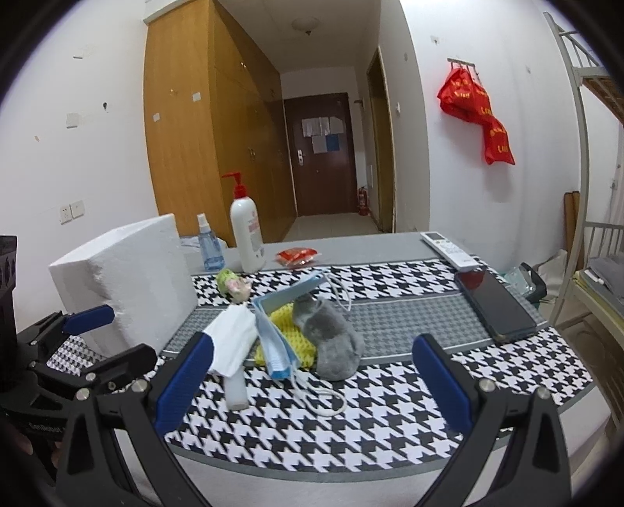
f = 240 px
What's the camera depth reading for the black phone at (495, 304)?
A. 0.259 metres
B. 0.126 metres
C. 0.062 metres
A

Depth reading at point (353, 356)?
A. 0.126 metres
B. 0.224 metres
B

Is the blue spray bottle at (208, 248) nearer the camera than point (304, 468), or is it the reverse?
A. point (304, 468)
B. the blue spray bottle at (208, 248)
A

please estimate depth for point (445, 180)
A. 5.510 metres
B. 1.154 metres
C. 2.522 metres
B

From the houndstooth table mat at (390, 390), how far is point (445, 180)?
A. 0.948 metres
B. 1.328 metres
B

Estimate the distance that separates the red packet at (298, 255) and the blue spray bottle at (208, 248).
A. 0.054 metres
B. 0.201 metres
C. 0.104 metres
B

